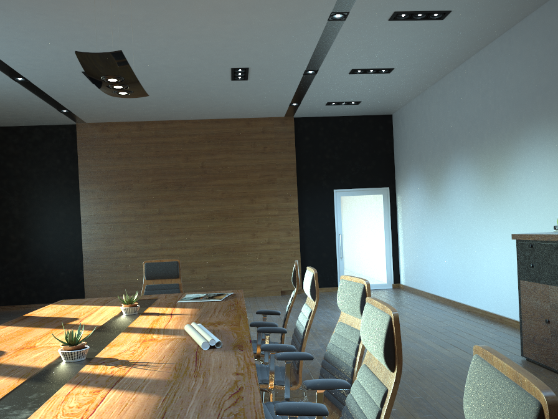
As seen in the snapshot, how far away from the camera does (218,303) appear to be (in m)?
4.55

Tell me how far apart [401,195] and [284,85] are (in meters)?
3.82

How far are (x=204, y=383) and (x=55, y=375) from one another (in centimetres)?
74

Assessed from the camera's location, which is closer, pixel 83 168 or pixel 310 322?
pixel 310 322

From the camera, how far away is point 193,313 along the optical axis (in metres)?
4.05

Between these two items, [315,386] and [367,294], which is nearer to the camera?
[315,386]

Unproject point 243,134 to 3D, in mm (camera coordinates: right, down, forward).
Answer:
(-741, -1550, 11497)

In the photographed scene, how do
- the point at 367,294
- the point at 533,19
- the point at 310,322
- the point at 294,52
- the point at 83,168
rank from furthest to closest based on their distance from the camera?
the point at 83,168, the point at 294,52, the point at 533,19, the point at 310,322, the point at 367,294

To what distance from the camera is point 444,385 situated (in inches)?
183

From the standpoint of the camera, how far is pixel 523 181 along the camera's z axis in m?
6.68

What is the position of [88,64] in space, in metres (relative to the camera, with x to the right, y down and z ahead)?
(-1.28, -0.98, 3.77)

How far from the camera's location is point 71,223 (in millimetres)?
11239

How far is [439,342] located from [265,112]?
6.27m

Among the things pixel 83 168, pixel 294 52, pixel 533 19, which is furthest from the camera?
pixel 83 168

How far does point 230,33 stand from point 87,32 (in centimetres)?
162

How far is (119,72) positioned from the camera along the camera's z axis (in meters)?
3.92

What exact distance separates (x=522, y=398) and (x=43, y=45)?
6970mm

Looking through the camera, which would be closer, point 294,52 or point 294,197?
point 294,52

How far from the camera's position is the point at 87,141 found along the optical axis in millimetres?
11226

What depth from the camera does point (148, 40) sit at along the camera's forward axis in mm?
6676

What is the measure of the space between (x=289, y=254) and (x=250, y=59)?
491cm

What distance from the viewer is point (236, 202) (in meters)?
11.4

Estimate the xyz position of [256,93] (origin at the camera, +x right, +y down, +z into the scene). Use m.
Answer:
(-0.38, -1.97, 9.53)
